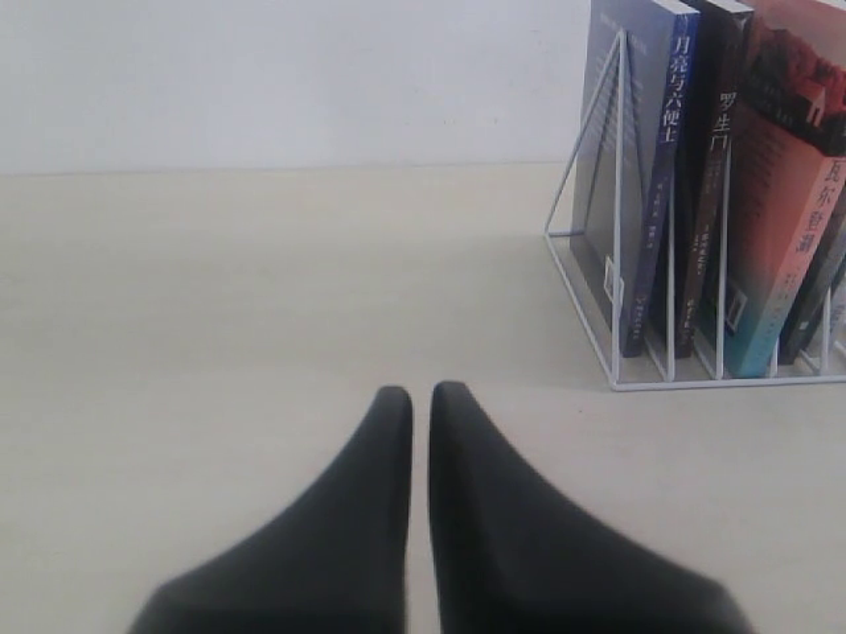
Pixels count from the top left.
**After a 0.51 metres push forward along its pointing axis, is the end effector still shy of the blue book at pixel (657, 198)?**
no

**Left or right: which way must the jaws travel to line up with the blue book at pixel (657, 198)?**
right

